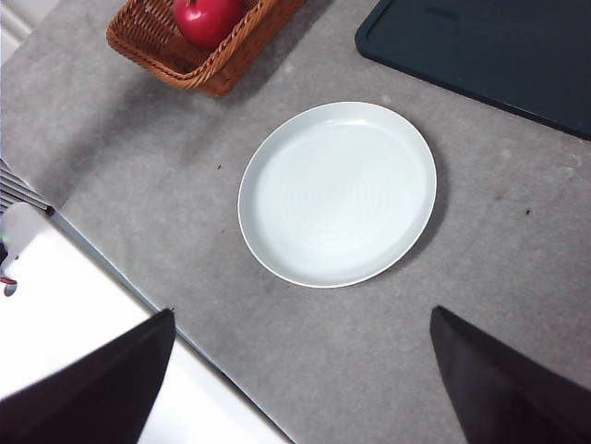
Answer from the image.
> Looking at this photo, is pixel [434, 299] or pixel [337, 119] farther from where the picture was taken? Answer in a sentence.
Pixel [337, 119] is further.
> Looking at this photo, is pixel [379, 196] or pixel [468, 296] farther from where the picture was taken? Answer in a sentence.
Pixel [379, 196] is further.
> Looking at this photo, is pixel [427, 156] or pixel [52, 321] farther from where the picture was taken? Answer in a sentence.
Pixel [52, 321] is further.
> What's the camera's distance to pixel [418, 208]? A rough figure will do. Answer in a sentence.
Pixel [418, 208] sits about 36 centimetres away.
> what's the real distance pixel [418, 208] to pixel [52, 321]
A rough figure will do. Tell me briefly.
Approximately 40 centimetres.
> Give an estimate of the distance between pixel [379, 196] and pixel [427, 156]. A rough figure will do. Answer in a sentence.
My estimate is 5 centimetres.
> how far is pixel [337, 119] from pixel [434, 299] in real life
A rough figure will do. Tell me briefly.
Somewhere around 20 centimetres.
